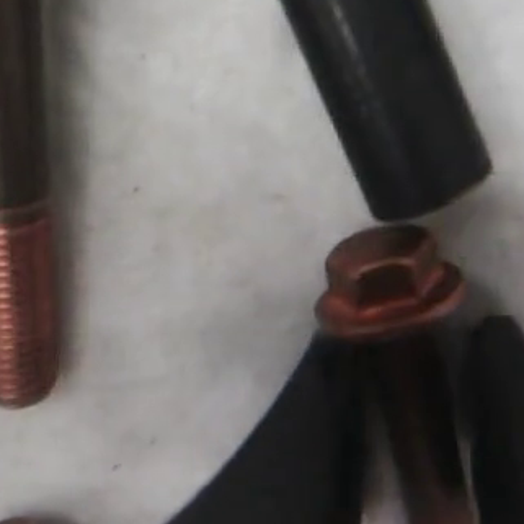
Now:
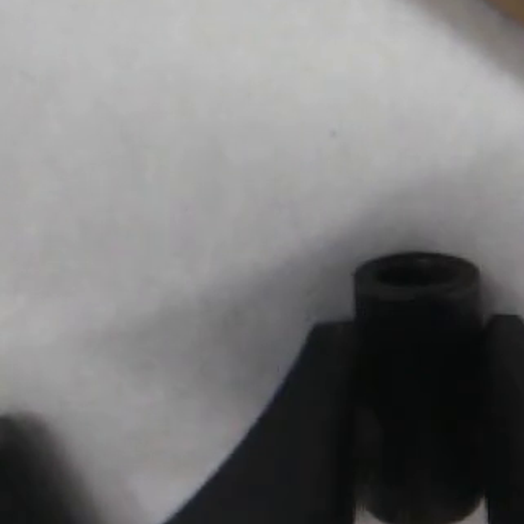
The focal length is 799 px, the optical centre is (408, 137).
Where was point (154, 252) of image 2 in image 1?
out of view
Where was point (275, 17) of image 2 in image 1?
out of view
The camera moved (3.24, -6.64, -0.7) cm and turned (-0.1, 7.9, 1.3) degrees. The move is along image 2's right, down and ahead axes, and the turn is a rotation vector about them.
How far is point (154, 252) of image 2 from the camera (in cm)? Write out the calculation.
In image 1: out of view, so can't triangulate
Depth ≈ 10.5 cm
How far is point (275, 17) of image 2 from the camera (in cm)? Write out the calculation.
In image 1: out of view, so can't triangulate
Depth ≈ 10.3 cm
